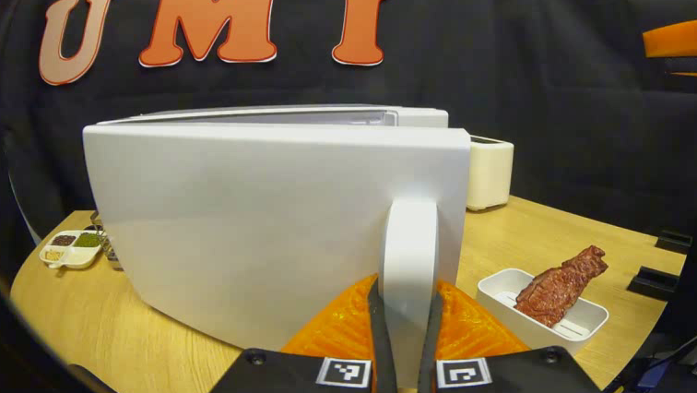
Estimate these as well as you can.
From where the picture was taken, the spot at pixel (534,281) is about 0.26 m away.
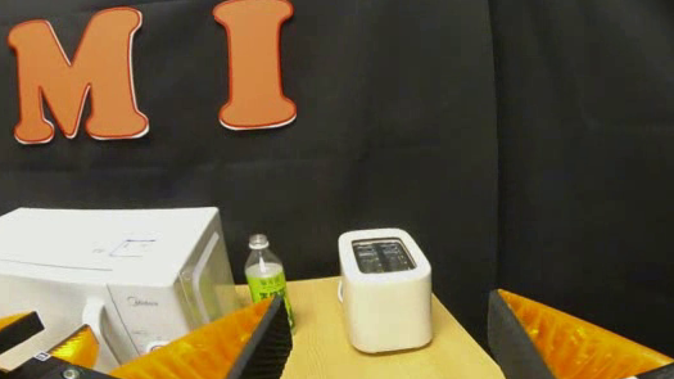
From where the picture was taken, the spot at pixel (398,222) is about 0.97 m away.
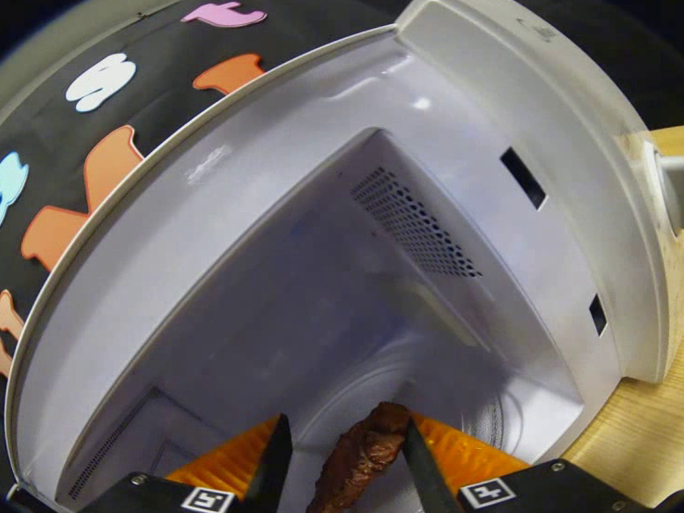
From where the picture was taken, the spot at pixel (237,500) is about 0.06 m away.
